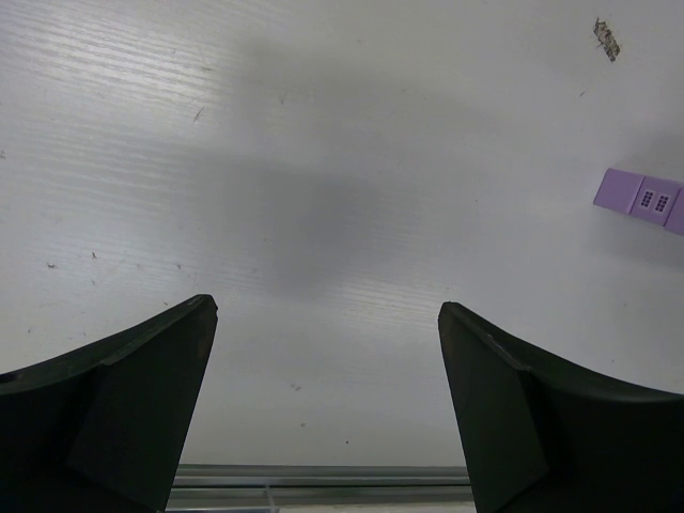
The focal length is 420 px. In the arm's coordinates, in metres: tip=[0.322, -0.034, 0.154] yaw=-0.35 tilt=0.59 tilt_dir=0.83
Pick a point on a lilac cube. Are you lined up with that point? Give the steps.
Lilac cube: pixel (618, 189)
Where the gripper would land: (282, 214)
Offset right in the picture ~ 0.255 m
Offset up in the picture ~ 0.010 m
Picture right, in the arm's axes = (cos(yaw), sin(yaw)) = (cos(-0.35), sin(-0.35)) = (0.939, -0.343)
Picture up, in the arm's axes = (-sin(yaw), cos(yaw)) = (0.343, 0.939)
Move = offset right * picture right + offset up * picture up = 0.255 * (0.939, -0.343) + 0.010 * (0.343, 0.939) = (0.243, -0.078) m
Target = tip + move = (0.322, -0.034) + (0.243, -0.078) = (0.565, -0.112) m
Length of the move = sqrt(0.243**2 + (-0.078)**2) = 0.255 m
Lined up (within 0.02 m)? 0.255 >= 0.02, so no
